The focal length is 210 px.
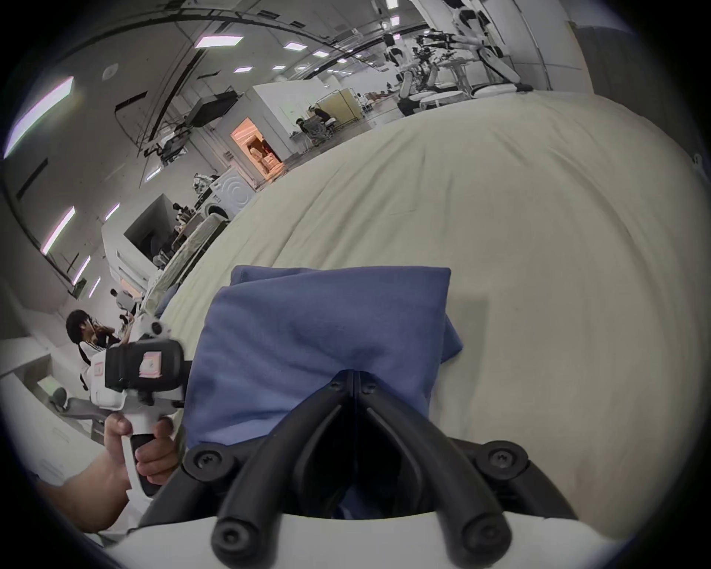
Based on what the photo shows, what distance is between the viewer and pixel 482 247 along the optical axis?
0.452 feet

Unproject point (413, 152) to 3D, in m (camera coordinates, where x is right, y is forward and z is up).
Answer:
(0.105, 0.325, 0.241)

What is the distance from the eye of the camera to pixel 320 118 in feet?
16.629

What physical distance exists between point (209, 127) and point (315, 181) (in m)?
8.628

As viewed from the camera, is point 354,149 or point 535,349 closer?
point 535,349

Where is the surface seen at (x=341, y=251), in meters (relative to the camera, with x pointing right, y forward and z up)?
(-0.015, 0.223, 0.035)

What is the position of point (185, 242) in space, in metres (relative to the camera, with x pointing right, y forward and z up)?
(-1.479, 1.426, 0.369)

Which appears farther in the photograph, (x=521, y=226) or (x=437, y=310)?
(x=521, y=226)

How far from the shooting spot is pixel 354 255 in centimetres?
20.6

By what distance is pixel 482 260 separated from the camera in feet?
0.431

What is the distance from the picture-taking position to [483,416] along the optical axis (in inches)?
3.08

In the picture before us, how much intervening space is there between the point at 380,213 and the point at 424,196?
0.054 metres

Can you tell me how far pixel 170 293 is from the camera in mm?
1015

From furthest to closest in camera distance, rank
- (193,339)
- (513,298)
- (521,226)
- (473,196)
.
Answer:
(193,339) > (473,196) > (521,226) > (513,298)

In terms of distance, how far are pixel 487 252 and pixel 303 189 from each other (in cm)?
49.2

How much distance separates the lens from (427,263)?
0.155 m

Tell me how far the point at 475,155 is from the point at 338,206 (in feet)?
0.708

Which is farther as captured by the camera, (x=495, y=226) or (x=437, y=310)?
(x=495, y=226)

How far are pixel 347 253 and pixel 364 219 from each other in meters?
0.056

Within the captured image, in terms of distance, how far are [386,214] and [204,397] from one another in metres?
0.248

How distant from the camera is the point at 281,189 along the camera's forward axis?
2.309 ft

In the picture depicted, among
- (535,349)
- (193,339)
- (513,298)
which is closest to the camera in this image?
(535,349)

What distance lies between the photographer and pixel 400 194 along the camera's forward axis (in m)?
0.241
